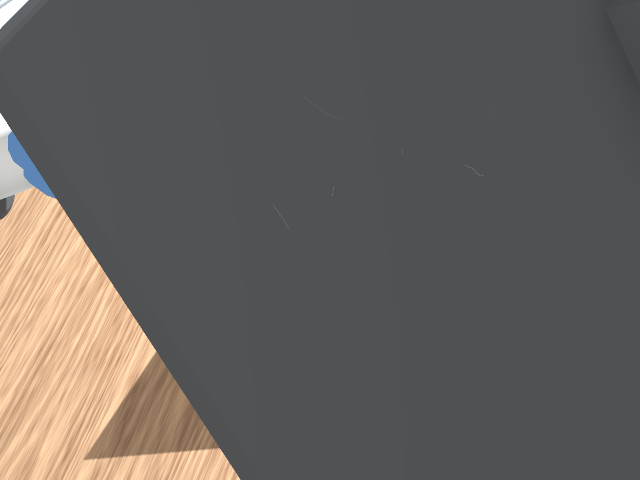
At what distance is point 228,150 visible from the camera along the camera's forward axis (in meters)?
0.48

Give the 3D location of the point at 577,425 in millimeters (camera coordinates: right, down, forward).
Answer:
(87, 63, 610)

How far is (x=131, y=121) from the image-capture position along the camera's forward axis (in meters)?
0.45

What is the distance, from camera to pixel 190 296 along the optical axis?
0.46 m

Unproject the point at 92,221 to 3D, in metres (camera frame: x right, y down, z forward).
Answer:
(-0.056, -0.005, 0.439)

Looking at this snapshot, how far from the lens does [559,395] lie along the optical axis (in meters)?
0.60

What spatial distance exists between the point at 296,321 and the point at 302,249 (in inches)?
0.81

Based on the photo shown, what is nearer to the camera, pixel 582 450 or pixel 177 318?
pixel 177 318

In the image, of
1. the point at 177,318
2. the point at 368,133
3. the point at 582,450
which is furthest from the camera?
the point at 582,450

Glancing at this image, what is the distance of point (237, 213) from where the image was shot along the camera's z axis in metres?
0.48

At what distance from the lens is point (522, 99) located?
23.72 inches

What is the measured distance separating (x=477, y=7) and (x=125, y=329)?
2.344 ft

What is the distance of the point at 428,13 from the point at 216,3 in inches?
4.01

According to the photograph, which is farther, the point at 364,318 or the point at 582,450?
the point at 582,450

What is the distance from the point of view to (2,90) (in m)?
0.42

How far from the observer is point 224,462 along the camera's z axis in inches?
41.87

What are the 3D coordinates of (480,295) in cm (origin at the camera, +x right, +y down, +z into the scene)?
(5.1, 1.8, 57.0)

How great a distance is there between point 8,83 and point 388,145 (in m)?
0.15

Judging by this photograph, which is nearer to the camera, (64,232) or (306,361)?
(306,361)

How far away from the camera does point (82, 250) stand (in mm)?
1404

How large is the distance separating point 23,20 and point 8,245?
1.07 m

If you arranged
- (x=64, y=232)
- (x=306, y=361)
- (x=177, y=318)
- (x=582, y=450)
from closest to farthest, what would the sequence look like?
(x=177, y=318), (x=306, y=361), (x=582, y=450), (x=64, y=232)

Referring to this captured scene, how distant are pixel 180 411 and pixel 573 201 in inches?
21.85
